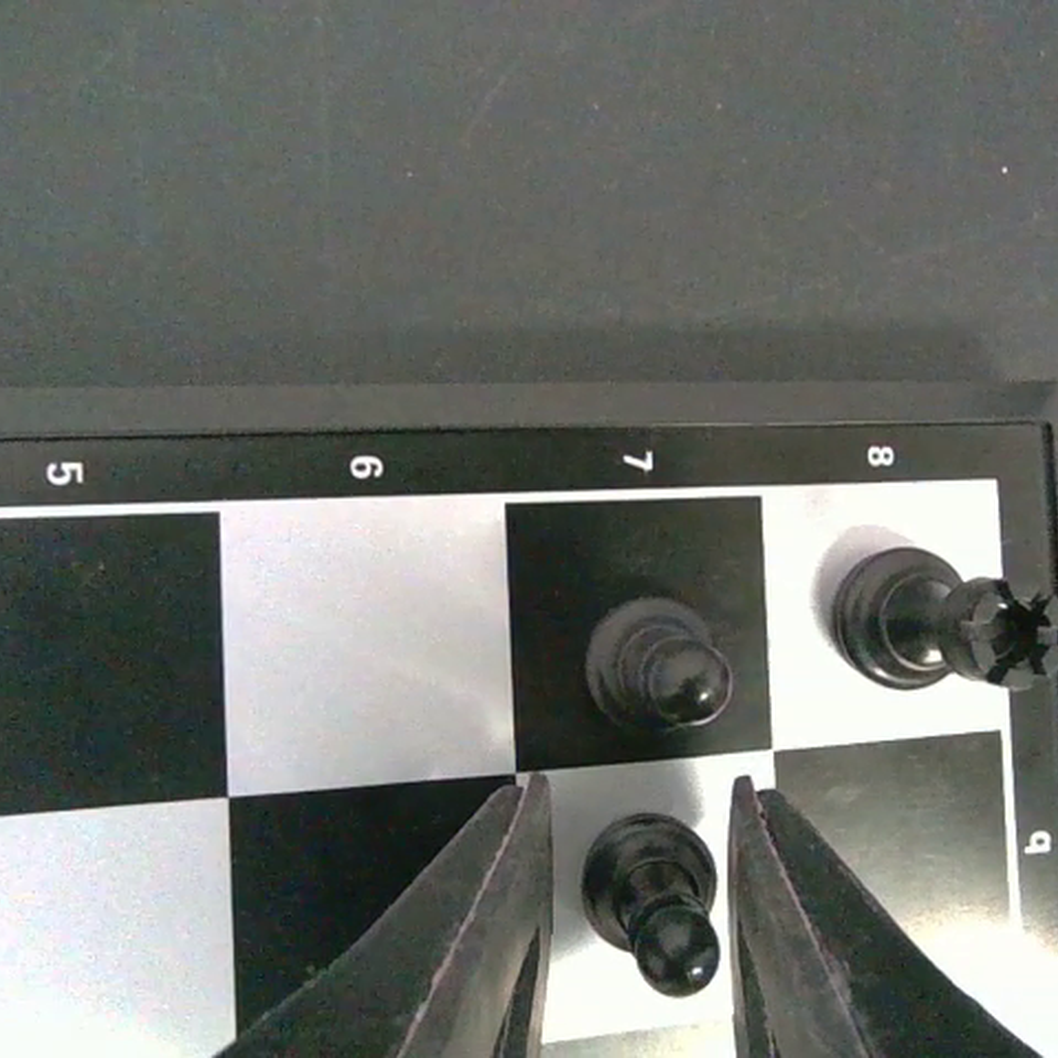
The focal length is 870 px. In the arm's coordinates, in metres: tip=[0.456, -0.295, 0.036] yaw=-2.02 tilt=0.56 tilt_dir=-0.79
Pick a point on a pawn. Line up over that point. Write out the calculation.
Pawn: pixel (651, 876)
Where the gripper would land: (641, 828)
Offset right in the image ≈ 0.001 m
Offset up in the image ≈ -0.004 m
Image right, in the arm's axes = (cos(yaw), sin(yaw)) = (cos(-2.02), sin(-2.02)) = (-0.434, -0.901)
Image up, in the arm's axes = (-sin(yaw), cos(yaw)) = (0.901, -0.434)
Move = offset right × image right + offset up × image up = 0.001 × (-0.434, -0.901) + (-0.004) × (0.901, -0.434) = (-0.004, 0.001) m
New position = tip + move = (0.456, -0.295) + (-0.004, 0.001) = (0.452, -0.294) m
Length of the move = √((-0.004)² + 0.001²) = 0.004 m
Lined up before moving (within 0.02 m)? 0.004 < 0.02, so yes
